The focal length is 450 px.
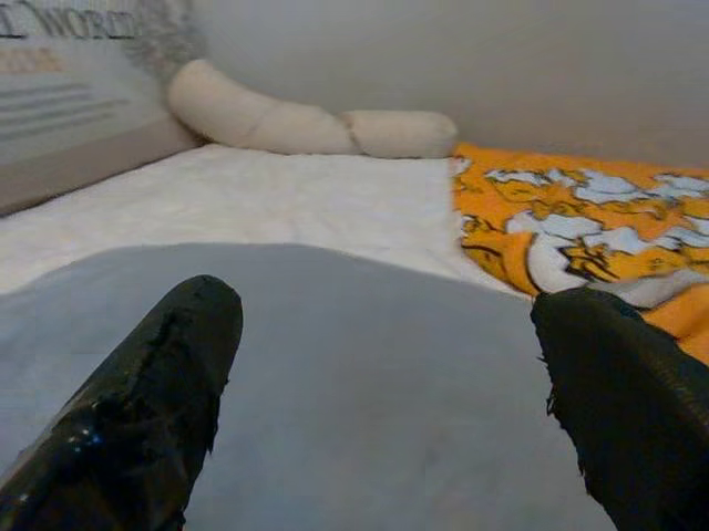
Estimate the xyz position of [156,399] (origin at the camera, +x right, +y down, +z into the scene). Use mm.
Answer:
(-28, 20, 64)

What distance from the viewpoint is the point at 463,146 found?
1130 mm

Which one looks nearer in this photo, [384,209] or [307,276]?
[307,276]

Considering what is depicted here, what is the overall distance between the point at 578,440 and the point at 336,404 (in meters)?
0.115

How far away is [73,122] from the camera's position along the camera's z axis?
844mm

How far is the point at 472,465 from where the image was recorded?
16.8 centimetres

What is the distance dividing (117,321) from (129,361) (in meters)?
0.180

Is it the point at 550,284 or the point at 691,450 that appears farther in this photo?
the point at 550,284

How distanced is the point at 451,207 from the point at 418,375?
637 millimetres

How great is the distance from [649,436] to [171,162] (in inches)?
43.58

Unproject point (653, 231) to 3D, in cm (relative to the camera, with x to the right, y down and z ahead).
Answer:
(45.9, -4.8, 68.0)

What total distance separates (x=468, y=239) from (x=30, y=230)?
0.662 metres

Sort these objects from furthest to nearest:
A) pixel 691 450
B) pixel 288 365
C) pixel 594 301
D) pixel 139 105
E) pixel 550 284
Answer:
pixel 139 105 > pixel 550 284 > pixel 288 365 > pixel 594 301 > pixel 691 450

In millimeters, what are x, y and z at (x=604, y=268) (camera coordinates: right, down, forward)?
(274, 6, 486)

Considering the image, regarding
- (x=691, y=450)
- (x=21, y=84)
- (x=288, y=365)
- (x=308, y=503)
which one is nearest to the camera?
(x=691, y=450)

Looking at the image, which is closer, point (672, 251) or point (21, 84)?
point (672, 251)

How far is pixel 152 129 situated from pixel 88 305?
936 millimetres

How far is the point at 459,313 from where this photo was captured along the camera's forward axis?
248 millimetres

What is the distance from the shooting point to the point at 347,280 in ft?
0.875

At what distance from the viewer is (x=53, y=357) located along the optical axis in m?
0.208

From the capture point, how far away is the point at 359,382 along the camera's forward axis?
0.638 ft

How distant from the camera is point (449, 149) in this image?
1110 mm

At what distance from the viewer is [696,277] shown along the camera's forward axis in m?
0.405
